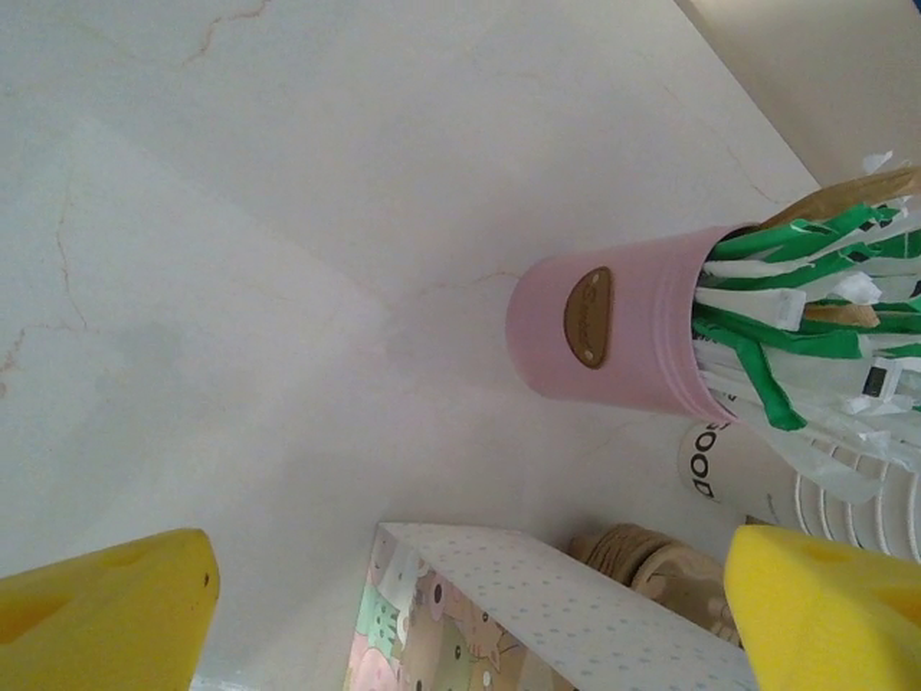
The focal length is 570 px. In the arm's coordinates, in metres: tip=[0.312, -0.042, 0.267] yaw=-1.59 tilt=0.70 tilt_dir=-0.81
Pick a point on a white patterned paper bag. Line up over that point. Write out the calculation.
White patterned paper bag: pixel (527, 613)
Going straight down, the gripper lands at: (238, 418)
Gap right in the image ≈ 0.090 m
Gap up in the image ≈ -0.073 m
Image right, in the arm's axes = (cos(yaw), sin(yaw)) = (cos(-1.59), sin(-1.59)) = (-0.019, -1.000)
Image up, in the arm's axes = (-sin(yaw), cos(yaw)) = (1.000, -0.019)
Move = gap right · image right + gap up · image up = 0.090 · (-0.019, -1.000) + (-0.073) · (1.000, -0.019) = (-0.075, -0.089) m
New position = tip + move = (0.312, -0.042) + (-0.075, -0.089) = (0.237, -0.131) m
Distance to move = √((-0.075)² + (-0.089)²) = 0.116 m
Lined up to begin with (within 0.02 m)? 0.116 ≥ 0.02, so no
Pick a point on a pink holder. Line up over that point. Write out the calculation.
Pink holder: pixel (619, 334)
Going straight down, the gripper lands at: (238, 418)
Gap right in the image ≈ 0.173 m
Gap up in the image ≈ 0.043 m
Image right, in the arm's axes = (cos(yaw), sin(yaw)) = (cos(-1.59), sin(-1.59)) = (-0.019, -1.000)
Image up, in the arm's axes = (-sin(yaw), cos(yaw)) = (1.000, -0.019)
Move = gap right · image right + gap up · image up = 0.173 · (-0.019, -1.000) + 0.043 · (1.000, -0.019) = (0.040, -0.174) m
New position = tip + move = (0.312, -0.042) + (0.040, -0.174) = (0.352, -0.216) m
Distance to move = √(0.040² + (-0.174)²) = 0.179 m
Lined up to begin with (within 0.02 m)? 0.179 ≥ 0.02, so no
